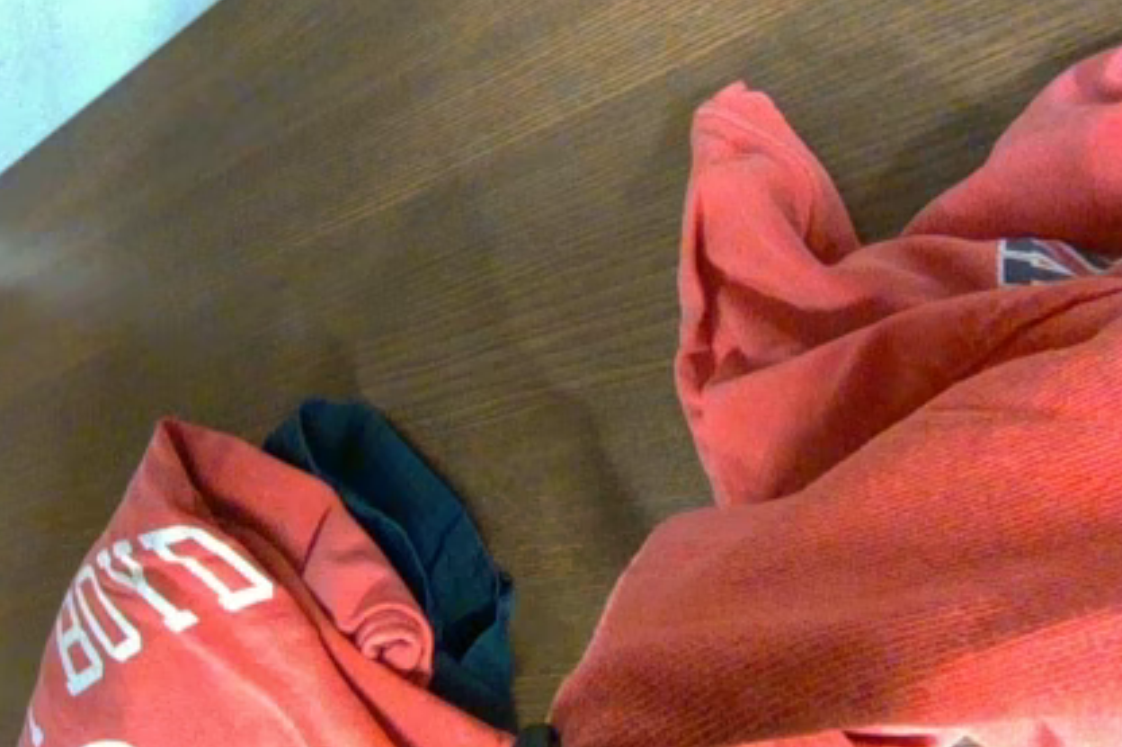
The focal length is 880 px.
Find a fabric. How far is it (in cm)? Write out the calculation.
Pixel: (338, 440)
Edge pixels: (311, 400), (511, 692)
Apparent size = sqrt((511 - 311)^2 + (692 - 400)^2) = 354 px
Actual size ≈ 13.6 cm
Distance from the camera = focal length * actual size / apparent size = 880 * 13.6 / 354 = 33.8 cm
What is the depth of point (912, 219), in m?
0.247
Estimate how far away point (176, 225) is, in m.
0.465
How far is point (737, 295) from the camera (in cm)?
25.9
